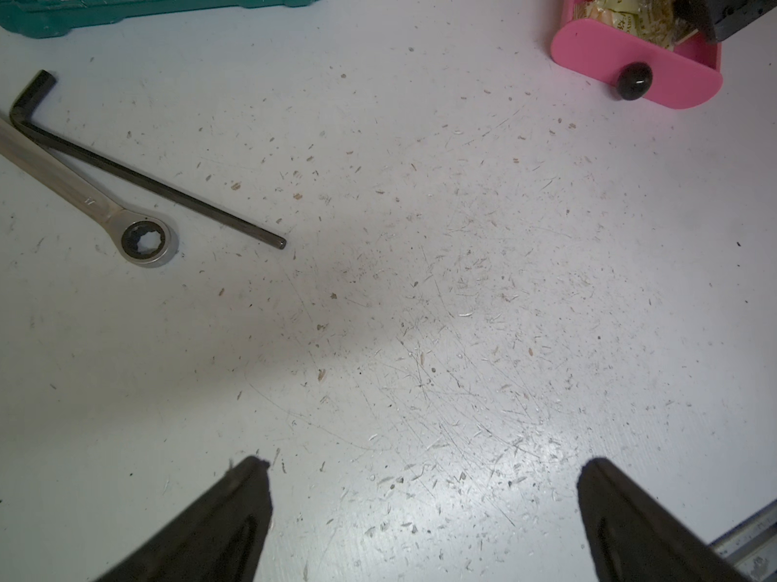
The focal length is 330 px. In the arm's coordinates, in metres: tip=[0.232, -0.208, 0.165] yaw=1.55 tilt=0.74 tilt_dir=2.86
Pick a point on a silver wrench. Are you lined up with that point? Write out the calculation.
Silver wrench: pixel (114, 216)
Going straight down, the gripper lands at: (381, 412)
Offset right in the image ≈ -0.184 m
Offset up in the image ≈ 0.125 m
Image right, in the arm's axes = (cos(yaw), sin(yaw)) = (cos(1.55), sin(1.55)) = (0.021, 1.000)
Image up, in the arm's axes = (-sin(yaw), cos(yaw)) = (-1.000, 0.021)
Move = offset right * image right + offset up * image up = -0.184 * (0.021, 1.000) + 0.125 * (-1.000, 0.021) = (-0.129, -0.181) m
Goal = tip + move = (0.232, -0.208) + (-0.129, -0.181) = (0.103, -0.389) m
Distance to move = sqrt((-0.129)^2 + (-0.181)^2) = 0.222 m
Lined up (within 0.02 m)? 0.222 >= 0.02, so no
